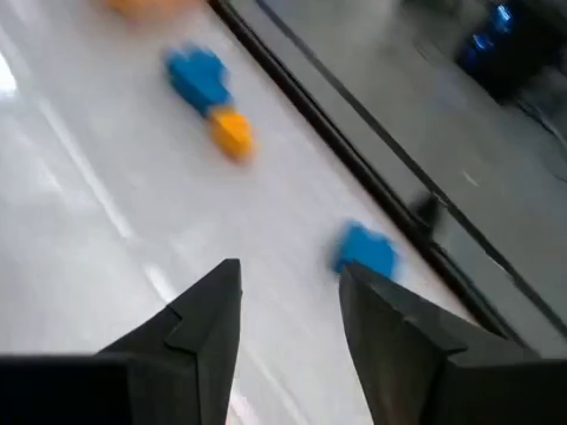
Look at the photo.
**Question:** What distance is the point at (462, 129) from the camera at, in feet? Roughly is fine. Tell me briefly.
**Answer:** That's 8 feet.

**Question:** what is distance of the point at (541, 288) to the camera
Measure in feet. Roughly is fine. Tell me briefly.
**Answer:** 6 feet or so.

**Question:** Tell me the distance from the camera to the point at (520, 83). Measure in feet. Roughly is fine. Tell me briefly.
**Answer:** Approximately 8 feet.

